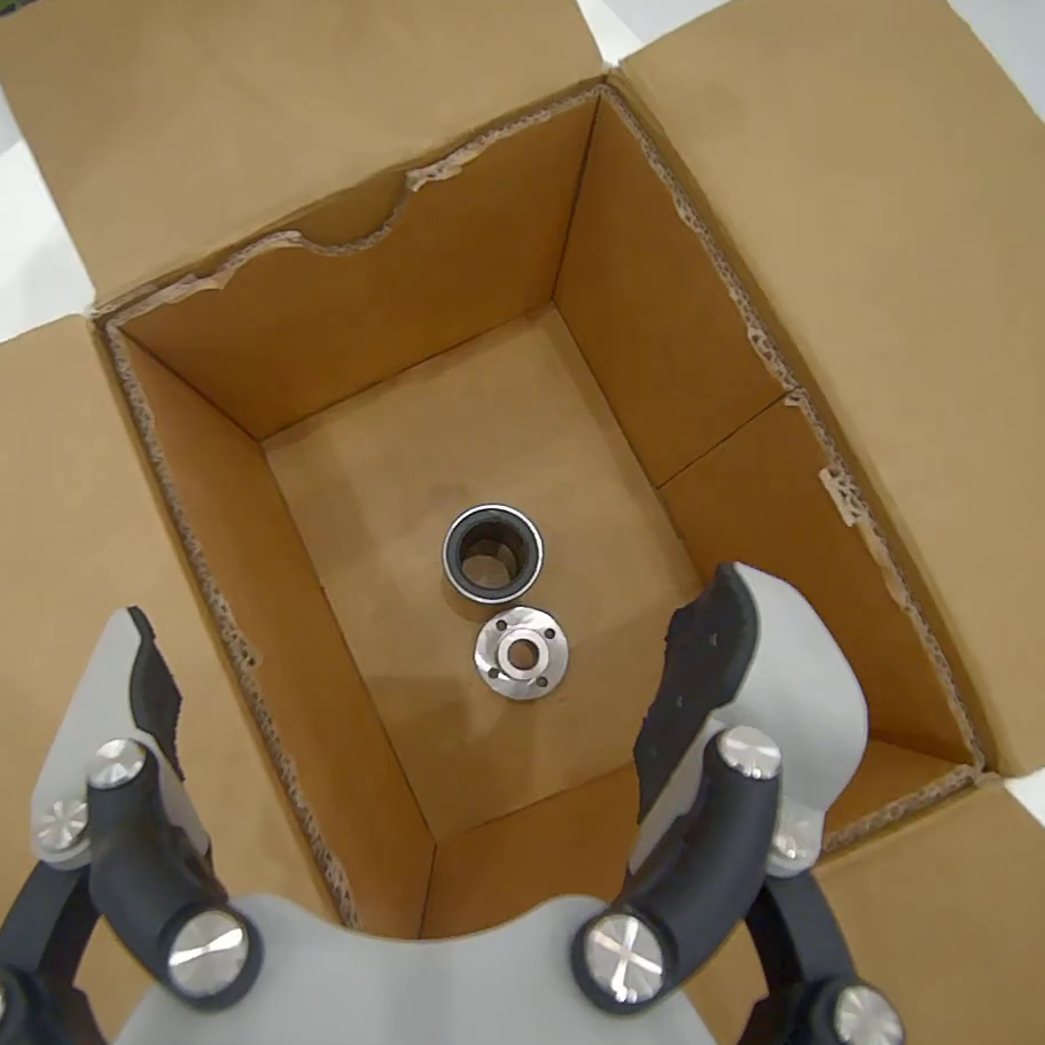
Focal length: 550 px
Q1. The metal flanged bushing near (521, 652): how wide? Reply in plain English.
A1. Measured across, the metal flanged bushing near (521, 652) comes to 56 millimeters.

